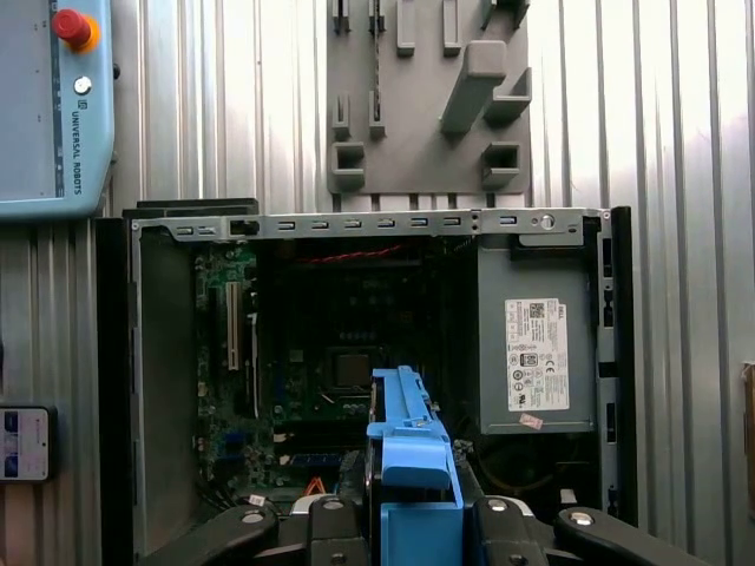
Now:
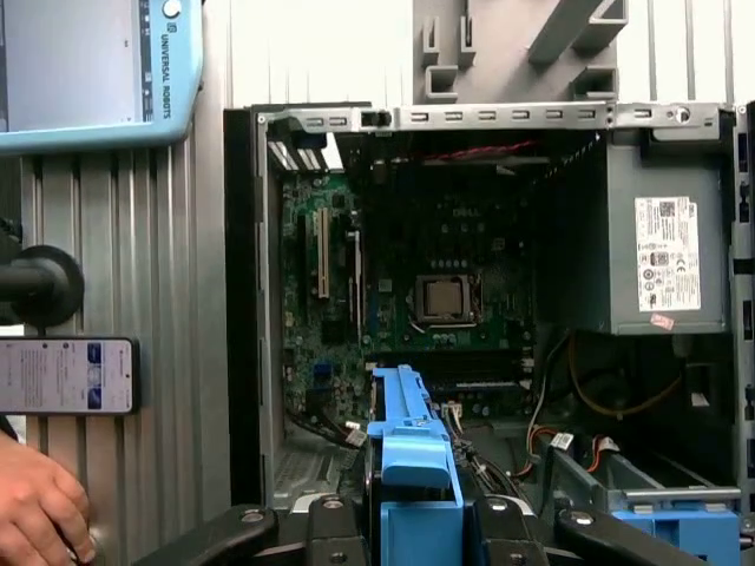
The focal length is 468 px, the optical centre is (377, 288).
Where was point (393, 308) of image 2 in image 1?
[304, 378]
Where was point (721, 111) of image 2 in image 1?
[585, 217]
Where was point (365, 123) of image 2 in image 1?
[233, 231]
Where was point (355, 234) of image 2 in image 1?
[253, 316]
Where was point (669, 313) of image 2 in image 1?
[538, 412]
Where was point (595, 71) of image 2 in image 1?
[499, 147]
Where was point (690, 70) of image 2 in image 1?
[601, 139]
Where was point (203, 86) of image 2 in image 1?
[117, 159]
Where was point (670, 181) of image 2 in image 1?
[540, 283]
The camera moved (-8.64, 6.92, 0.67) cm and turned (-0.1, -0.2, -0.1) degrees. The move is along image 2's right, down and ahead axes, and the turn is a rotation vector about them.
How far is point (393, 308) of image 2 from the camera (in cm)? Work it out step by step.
In image 1: (304, 378)
Lens distortion: small
Corrected for the turn = (304, 378) rotated by (0.1, 0.2, 0.1) degrees = (306, 377)
Parallax in x = 306 − 393 = -87 px
Pixels from centre = 306 − 377 = -71 px
Depth = (focal length × move right − pixels from centre × move ahead) ÷ parallax = (468 × (-8.64) − (-71) × 0.67) ÷ (-87) = (-4043.52 − (-47.57)) ÷ (-87) = -3995.95 ÷ (-87) = 45.9 cm
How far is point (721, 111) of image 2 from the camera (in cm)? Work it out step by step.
In image 1: (585, 217)
Lens distortion: small
Corrected for the turn = (585, 217) rotated by (0.1, 0.2, 0.1) degrees = (587, 216)
Parallax in x = 587 − 721 = -134 px
Pixels from centre = 587 − 377 = 210 px
Depth = (focal length × move right − pixels from centre × move ahead) ÷ parallax = (468 × (-8.64) − 210 × 0.67) ÷ (-134) = (-4043.52 − 140.7) ÷ (-134) = -4184.22 ÷ (-134) = 31.2 cm
